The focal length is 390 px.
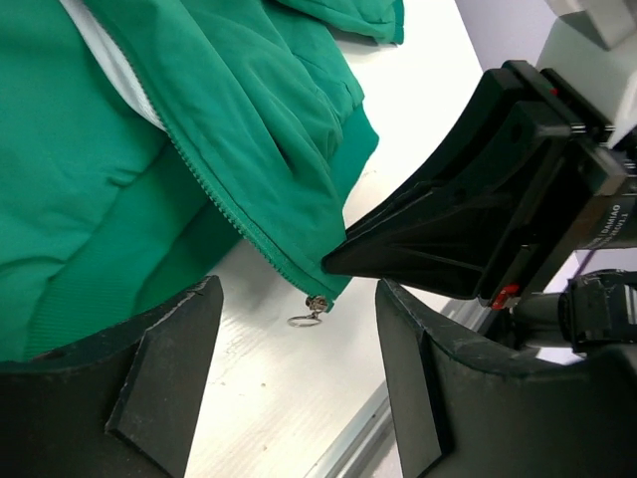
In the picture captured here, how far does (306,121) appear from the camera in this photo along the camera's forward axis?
0.785 feet

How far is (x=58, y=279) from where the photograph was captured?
0.183 meters

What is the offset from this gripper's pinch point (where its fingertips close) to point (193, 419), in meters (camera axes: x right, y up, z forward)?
(-0.030, -0.037, -0.031)

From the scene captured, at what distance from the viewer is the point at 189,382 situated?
0.375ft

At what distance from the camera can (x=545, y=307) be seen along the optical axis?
0.430 m

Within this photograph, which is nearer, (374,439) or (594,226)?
(594,226)

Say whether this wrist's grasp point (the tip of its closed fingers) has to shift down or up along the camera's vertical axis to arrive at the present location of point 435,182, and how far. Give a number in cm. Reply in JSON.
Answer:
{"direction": "up", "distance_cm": 4.5}

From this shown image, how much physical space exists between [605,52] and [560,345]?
1.238ft

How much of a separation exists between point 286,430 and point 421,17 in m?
0.489

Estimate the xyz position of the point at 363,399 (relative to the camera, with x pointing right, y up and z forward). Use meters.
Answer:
(0.041, -0.123, 0.304)

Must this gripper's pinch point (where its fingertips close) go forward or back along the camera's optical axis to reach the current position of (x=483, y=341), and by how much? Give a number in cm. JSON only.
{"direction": "back", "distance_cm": 6.4}

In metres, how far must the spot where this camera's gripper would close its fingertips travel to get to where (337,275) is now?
0.073

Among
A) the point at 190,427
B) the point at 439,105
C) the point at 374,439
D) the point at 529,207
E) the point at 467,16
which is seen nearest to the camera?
the point at 190,427

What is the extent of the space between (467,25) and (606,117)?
22.63 inches

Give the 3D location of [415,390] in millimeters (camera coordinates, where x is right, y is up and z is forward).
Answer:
(25, -35, 93)

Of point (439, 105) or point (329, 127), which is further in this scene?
point (439, 105)

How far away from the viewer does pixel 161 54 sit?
188 millimetres

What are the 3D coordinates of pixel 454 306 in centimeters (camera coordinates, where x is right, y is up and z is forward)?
(15.0, -6.6, 40.7)

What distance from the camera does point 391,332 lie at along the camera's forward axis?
4.77 inches

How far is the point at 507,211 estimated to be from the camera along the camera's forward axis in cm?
16.7

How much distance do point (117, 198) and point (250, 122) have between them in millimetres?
81

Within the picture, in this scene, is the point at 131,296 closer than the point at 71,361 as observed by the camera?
No

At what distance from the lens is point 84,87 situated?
7.92 inches

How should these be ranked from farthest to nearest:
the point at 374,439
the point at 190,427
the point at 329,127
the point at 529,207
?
the point at 374,439
the point at 329,127
the point at 529,207
the point at 190,427

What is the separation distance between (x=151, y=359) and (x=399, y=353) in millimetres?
65

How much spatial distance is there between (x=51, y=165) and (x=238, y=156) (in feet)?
0.294

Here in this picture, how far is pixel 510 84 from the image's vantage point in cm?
15.8
